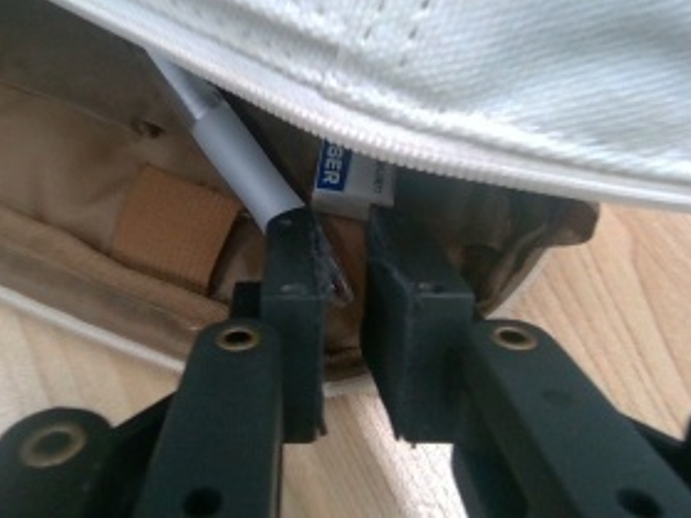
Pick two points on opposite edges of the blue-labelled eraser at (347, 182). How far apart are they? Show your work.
True size ≈ 1.4 cm
Opposite edges: (316, 175), (391, 192)
Size in pixels = √((391 - 316)² + (192 - 175)²) = 77 px
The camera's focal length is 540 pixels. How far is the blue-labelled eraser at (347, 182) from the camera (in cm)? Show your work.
Depth = focal length · true size / size in pixels = 540 · 1.4 / 77 = 9.8 cm
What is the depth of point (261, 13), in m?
0.064
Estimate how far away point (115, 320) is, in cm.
12.0
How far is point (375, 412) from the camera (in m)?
0.117
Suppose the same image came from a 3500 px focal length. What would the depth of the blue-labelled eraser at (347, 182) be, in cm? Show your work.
Depth = focal length · true size / size in pixels = 3500 · 1.4 / 77 = 63.6 cm
